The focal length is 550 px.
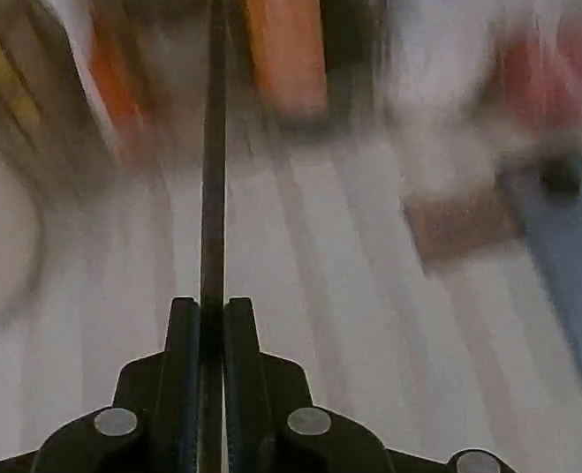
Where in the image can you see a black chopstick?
(214, 156)

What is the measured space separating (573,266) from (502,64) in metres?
0.13

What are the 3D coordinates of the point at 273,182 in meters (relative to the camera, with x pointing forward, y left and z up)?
(0.349, 0.011, 0.035)

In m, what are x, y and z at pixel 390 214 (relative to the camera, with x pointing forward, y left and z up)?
(0.333, -0.062, 0.013)

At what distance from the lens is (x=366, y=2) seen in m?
0.29

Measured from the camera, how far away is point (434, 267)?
31.3 cm

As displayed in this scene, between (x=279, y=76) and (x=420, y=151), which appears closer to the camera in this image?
(x=279, y=76)

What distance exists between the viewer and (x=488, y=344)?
0.938 feet

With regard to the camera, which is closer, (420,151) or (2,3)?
(2,3)

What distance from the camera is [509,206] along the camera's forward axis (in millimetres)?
330

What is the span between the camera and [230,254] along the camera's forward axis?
0.32 m

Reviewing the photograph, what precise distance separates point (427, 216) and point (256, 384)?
26.0 cm

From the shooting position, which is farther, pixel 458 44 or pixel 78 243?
pixel 78 243

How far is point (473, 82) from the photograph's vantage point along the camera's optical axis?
29.5cm

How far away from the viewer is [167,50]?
1.020 feet

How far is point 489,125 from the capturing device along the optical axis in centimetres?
35.3

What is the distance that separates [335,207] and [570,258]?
151mm

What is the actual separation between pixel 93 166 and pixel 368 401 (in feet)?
0.78
